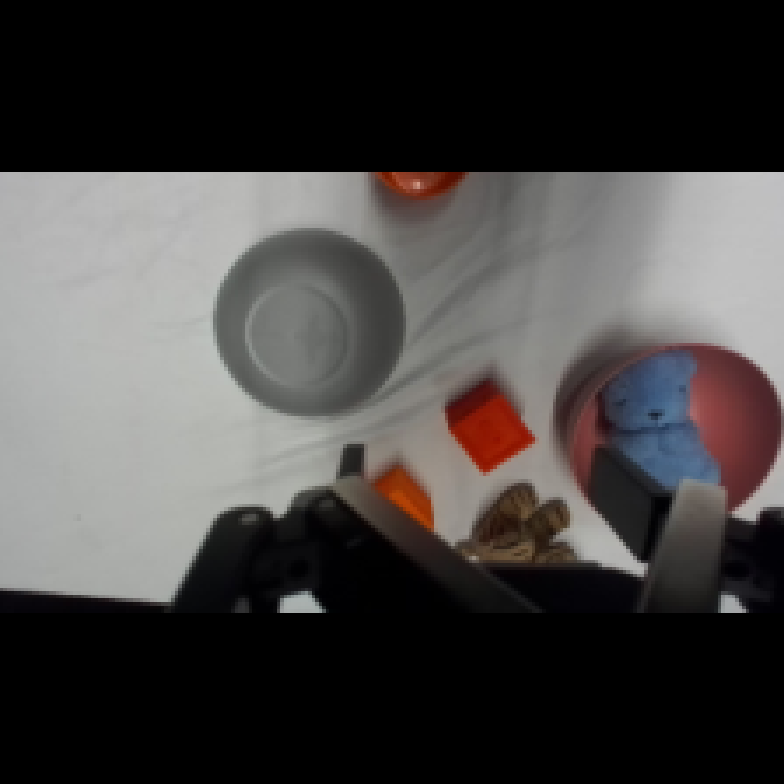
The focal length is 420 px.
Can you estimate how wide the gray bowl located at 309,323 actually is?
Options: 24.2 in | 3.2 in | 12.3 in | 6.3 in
6.3 in

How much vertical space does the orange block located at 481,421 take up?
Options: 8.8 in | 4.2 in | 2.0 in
2.0 in

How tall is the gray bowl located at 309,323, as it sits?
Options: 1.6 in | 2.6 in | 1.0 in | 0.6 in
2.6 in

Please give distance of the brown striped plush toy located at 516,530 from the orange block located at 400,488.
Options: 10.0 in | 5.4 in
5.4 in

